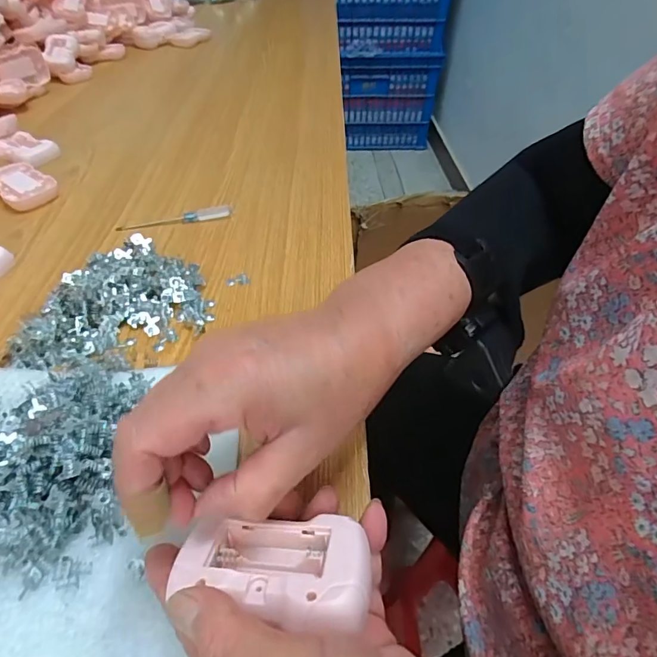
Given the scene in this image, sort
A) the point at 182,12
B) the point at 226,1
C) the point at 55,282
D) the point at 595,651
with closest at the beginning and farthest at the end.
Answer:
the point at 595,651
the point at 55,282
the point at 182,12
the point at 226,1

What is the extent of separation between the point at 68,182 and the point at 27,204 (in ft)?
0.18

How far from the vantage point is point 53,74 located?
766 millimetres

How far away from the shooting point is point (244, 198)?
518 mm

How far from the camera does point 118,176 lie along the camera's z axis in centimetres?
55.5

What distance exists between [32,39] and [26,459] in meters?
0.86

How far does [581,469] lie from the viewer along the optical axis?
260 millimetres

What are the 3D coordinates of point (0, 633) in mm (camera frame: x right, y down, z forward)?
(-157, 144, 229)

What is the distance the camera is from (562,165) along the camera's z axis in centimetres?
36.7

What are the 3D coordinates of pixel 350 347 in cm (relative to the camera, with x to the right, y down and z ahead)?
(0.9, 0.8, 21.3)

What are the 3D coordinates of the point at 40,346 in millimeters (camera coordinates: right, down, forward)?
(-219, 12, 348)

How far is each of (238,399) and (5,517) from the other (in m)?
0.17

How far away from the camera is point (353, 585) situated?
7.77 inches

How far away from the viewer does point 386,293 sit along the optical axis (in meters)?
0.24

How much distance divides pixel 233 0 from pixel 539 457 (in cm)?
135.6

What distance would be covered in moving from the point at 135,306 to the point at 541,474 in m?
0.32

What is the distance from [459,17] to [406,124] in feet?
1.54

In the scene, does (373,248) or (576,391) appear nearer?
(576,391)

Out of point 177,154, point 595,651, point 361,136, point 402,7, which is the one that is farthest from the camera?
point 361,136

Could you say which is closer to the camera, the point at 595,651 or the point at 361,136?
the point at 595,651

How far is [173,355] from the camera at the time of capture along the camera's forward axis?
1.162 ft

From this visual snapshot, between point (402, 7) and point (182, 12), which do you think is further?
point (402, 7)

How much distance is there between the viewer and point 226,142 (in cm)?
60.4
